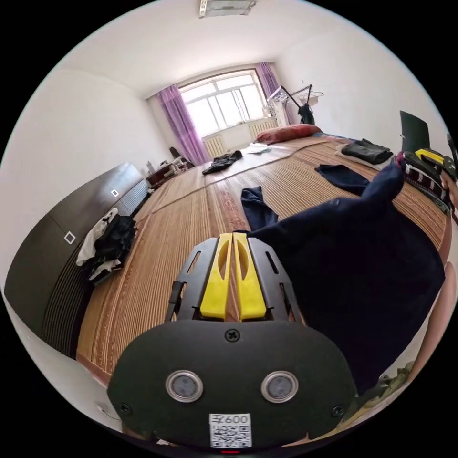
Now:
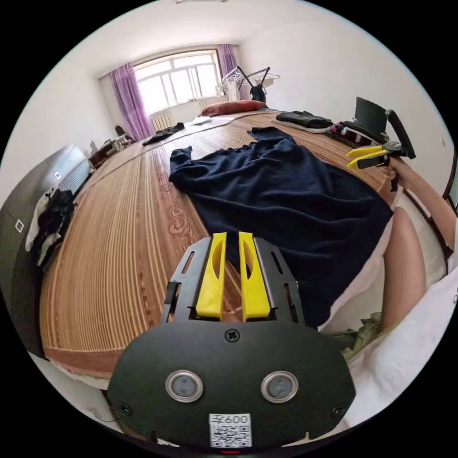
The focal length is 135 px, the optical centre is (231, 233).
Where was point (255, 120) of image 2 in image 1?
[318, 153]
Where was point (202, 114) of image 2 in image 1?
[257, 140]
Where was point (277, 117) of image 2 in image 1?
[343, 151]
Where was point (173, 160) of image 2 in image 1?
[247, 206]
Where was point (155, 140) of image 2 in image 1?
[216, 170]
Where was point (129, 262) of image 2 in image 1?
hidden
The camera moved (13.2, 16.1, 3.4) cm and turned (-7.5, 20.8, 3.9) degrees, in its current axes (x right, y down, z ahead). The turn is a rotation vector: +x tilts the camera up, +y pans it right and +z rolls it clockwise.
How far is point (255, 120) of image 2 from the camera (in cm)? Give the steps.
Match in image 1: (318, 153)
Lens distortion: too large to triangulate
Estimated depth: about 96.4 cm
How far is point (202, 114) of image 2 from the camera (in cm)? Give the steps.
Match in image 1: (257, 140)
Lens distortion: too large to triangulate
Estimated depth: about 157.9 cm
